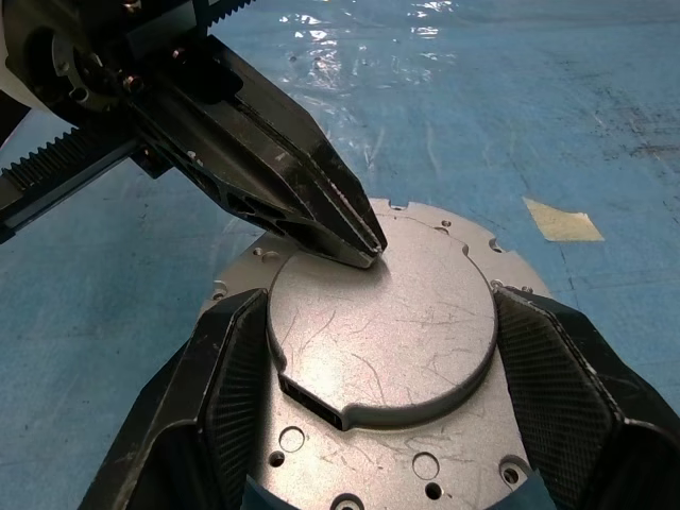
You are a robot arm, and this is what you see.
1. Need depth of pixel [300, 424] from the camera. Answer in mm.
84
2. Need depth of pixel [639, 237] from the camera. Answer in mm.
178
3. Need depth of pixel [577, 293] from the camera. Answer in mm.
160
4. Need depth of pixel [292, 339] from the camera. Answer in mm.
92
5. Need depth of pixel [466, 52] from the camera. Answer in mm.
314
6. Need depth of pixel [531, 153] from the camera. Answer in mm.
222
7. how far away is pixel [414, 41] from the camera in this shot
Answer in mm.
328
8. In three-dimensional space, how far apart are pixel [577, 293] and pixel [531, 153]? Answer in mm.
94
